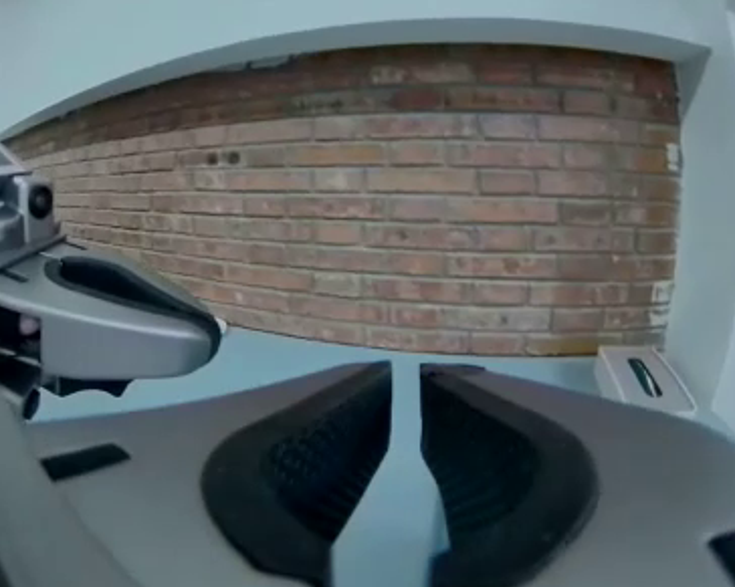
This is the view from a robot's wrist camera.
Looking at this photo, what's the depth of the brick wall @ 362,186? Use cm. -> 61.8 centimeters.
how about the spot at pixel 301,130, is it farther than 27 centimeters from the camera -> Yes.
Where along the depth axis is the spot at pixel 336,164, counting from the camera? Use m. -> 0.617 meters.
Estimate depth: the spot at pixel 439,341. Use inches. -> 26.9 inches.
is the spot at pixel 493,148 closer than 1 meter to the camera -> Yes.
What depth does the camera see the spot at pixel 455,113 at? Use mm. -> 518 millimeters.
